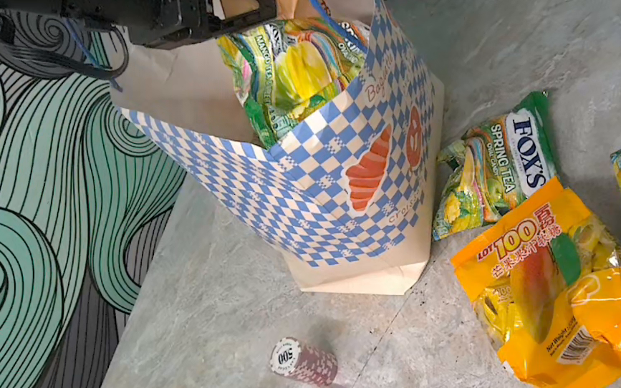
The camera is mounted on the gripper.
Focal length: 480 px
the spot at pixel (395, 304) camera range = 53.6 centimetres.
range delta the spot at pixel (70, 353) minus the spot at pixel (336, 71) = 44.1 centimetres.
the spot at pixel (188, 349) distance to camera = 71.1 centimetres.
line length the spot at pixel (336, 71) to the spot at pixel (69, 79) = 58.9 centimetres.
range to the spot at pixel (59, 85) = 83.5 centimetres.
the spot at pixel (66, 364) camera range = 82.0 centimetres.
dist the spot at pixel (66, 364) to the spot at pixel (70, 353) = 1.6 centimetres.
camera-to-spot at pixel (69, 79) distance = 84.6 centimetres.
